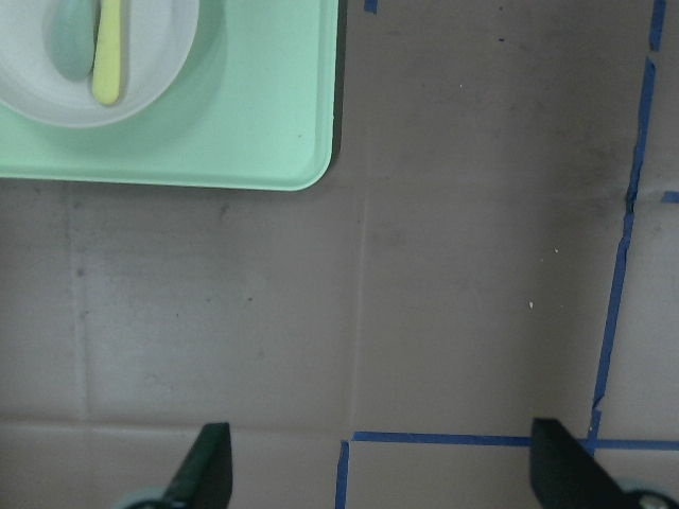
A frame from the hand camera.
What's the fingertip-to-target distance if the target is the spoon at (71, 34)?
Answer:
~15.4in
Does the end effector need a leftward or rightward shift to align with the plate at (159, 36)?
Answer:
left
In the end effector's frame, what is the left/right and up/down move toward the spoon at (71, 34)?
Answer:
left 8.9in; up 8.2in
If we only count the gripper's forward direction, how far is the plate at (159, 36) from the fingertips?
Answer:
~10.0in
